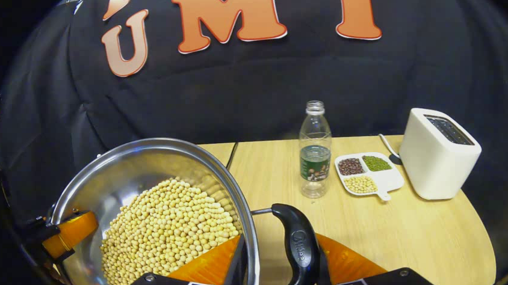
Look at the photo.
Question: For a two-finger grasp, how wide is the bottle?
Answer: 5.5 centimeters

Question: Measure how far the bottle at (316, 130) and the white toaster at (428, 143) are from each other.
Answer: 25.0 centimeters

